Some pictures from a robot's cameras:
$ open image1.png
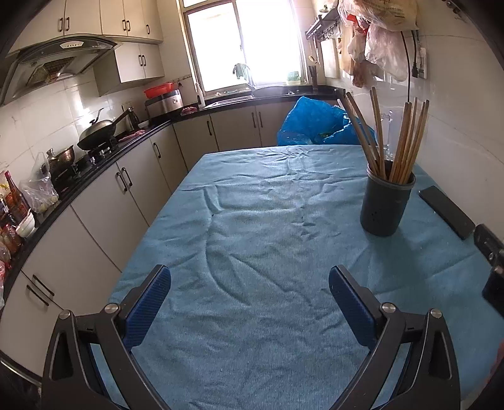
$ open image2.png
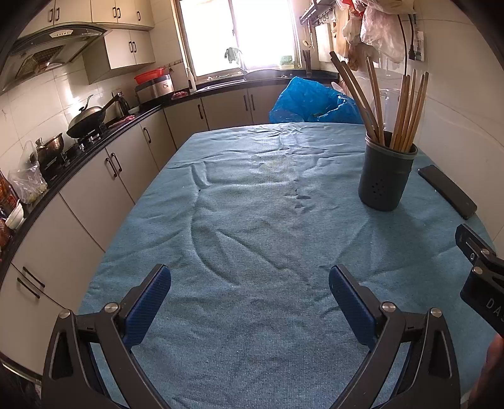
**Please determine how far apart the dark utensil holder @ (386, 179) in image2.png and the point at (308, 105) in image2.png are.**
66.9 centimetres

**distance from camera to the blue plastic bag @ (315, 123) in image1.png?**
77.2 centimetres

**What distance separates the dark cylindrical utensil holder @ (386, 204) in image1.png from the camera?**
22.9 centimetres

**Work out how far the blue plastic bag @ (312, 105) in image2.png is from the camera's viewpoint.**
73.4 centimetres

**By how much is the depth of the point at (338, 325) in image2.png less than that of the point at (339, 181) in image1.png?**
25.3 centimetres

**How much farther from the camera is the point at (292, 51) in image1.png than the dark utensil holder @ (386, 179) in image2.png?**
123.3 centimetres

